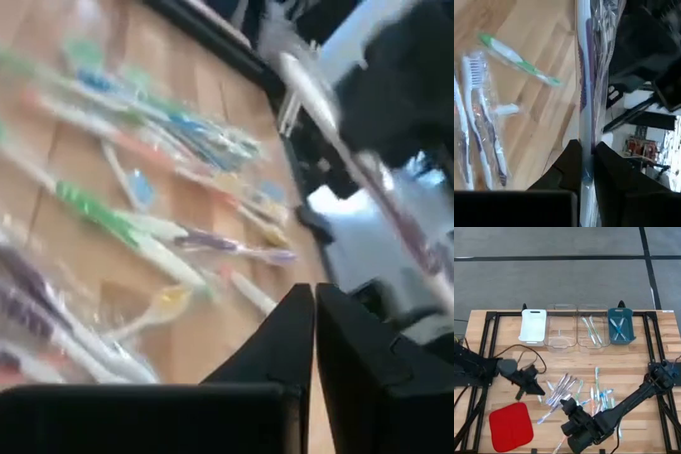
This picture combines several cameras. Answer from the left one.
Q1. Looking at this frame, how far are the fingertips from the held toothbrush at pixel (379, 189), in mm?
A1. It's 85mm.

